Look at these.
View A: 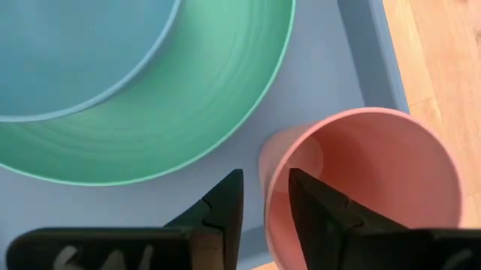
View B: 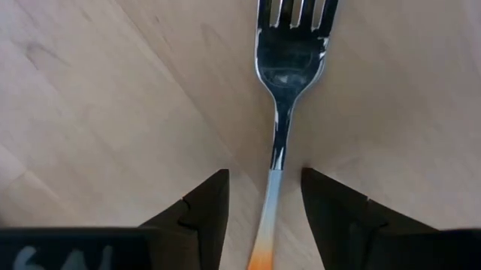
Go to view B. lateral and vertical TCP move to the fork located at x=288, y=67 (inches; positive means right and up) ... [0.2, 1.9]
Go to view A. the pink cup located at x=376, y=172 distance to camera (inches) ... 5.1
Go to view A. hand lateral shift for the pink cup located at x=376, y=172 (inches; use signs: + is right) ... 2.4
